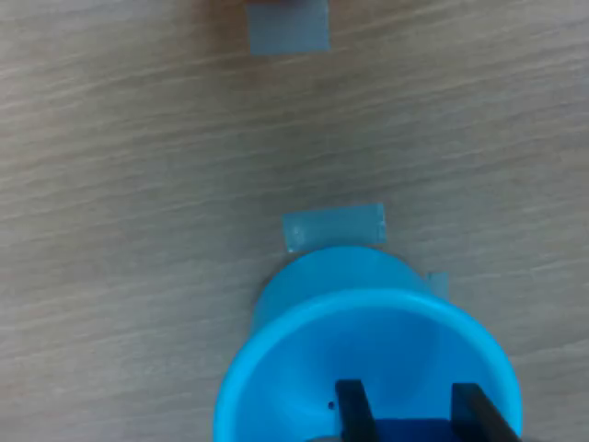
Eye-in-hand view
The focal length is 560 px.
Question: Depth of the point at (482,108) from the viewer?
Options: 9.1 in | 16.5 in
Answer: 9.1 in

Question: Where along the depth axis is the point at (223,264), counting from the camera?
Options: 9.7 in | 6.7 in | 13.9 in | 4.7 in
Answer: 9.7 in

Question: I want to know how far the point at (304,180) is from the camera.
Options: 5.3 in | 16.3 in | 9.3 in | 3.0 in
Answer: 9.3 in

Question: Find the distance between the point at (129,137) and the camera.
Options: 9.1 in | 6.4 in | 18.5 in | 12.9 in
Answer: 9.1 in

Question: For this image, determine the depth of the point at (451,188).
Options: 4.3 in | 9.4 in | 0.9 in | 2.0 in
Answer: 9.4 in

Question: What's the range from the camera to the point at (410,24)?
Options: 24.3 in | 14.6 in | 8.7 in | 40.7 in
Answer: 8.7 in

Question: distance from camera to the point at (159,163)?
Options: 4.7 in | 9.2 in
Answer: 9.2 in

